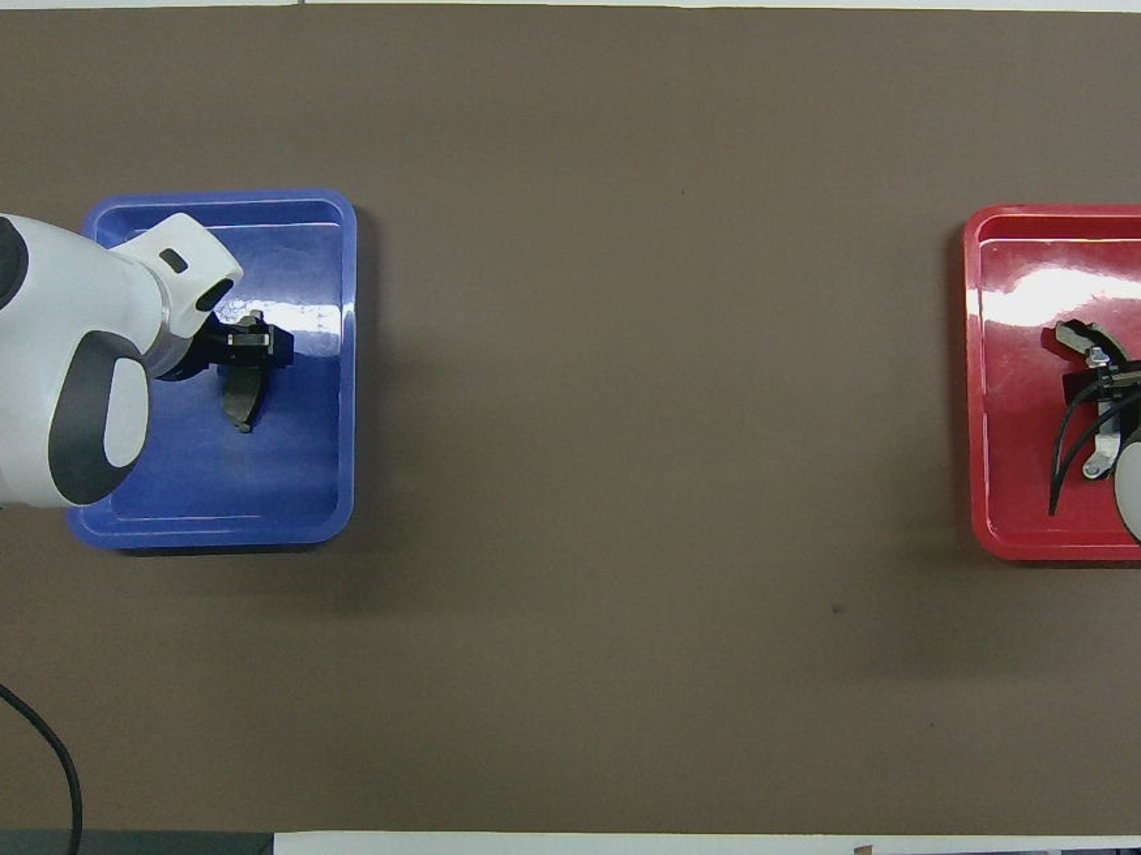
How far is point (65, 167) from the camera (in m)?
0.883
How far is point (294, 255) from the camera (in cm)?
87.4
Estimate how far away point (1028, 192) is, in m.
0.882
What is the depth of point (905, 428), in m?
0.853
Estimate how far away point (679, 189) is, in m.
0.884
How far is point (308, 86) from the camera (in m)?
0.888
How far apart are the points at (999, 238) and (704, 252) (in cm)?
28.6
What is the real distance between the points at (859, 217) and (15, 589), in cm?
87.9
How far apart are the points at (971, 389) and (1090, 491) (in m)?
0.148
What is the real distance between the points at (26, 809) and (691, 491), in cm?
66.9
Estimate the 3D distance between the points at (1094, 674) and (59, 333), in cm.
86.4
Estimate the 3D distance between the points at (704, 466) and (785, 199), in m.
0.275
